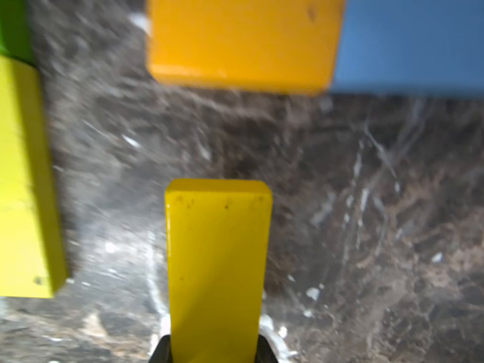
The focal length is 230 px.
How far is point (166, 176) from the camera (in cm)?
9.9
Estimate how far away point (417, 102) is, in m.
0.087
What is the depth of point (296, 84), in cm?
7.4
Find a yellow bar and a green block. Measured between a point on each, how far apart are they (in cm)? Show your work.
Yellow bar: pixel (217, 212), depth ≈ 6.5 cm
Green block: pixel (0, 32), depth ≈ 7.6 cm
Offset in the image plane ≈ 9.0 cm
Depth offset = 7.6 − 6.5 = 1.1 cm
Distance = √(offset in the image plane² + depth offset²) = √(9.0² + 1.1²) = 9.1 cm
